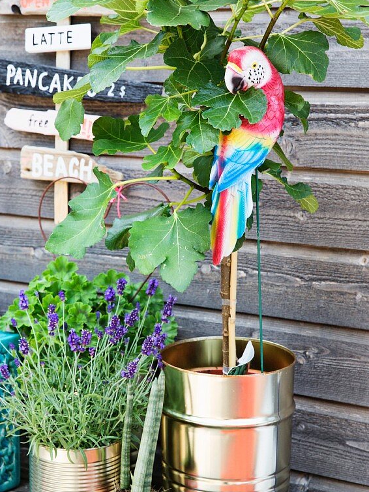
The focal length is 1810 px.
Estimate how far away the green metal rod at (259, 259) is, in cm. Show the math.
Endpoints: (256, 170), (261, 372)
Physical size ≈ 31.6 cm
Apparent size = √((261 − 256)² + (372 − 170)²) = 202 px
Depth = focal length × physical size ÷ apparent size = 1810 × 31.6 ÷ 202 = 283.1 cm
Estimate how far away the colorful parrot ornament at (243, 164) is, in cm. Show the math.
Endpoints: (250, 45), (218, 266)
Physical size ≈ 33.3 cm
Apparent size = √((250 − 218)² + (266 − 45)²) = 223 px
Depth = focal length × physical size ÷ apparent size = 1810 × 33.3 ÷ 223 = 270.3 cm
